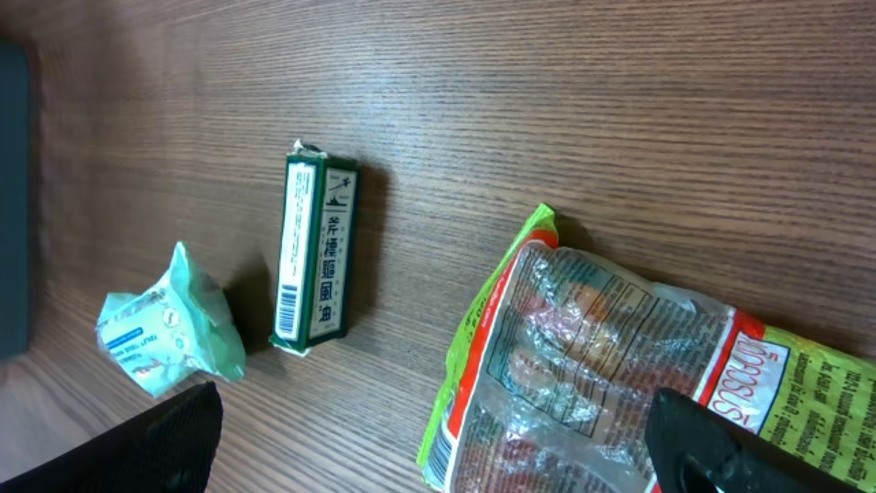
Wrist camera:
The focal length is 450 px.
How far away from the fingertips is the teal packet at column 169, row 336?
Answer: approx. 215 millimeters
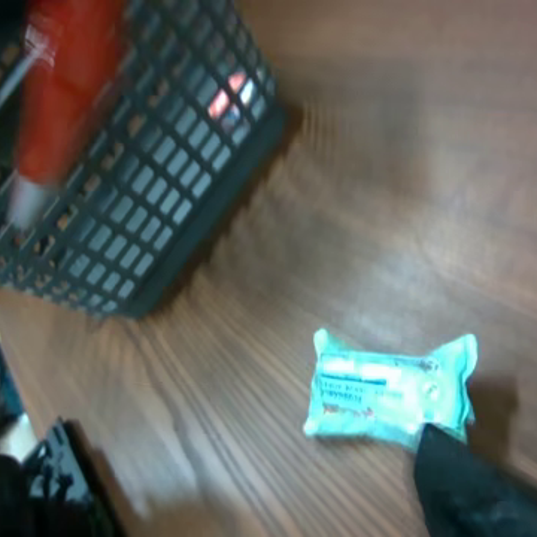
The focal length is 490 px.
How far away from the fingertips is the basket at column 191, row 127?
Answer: approx. 436 millimeters
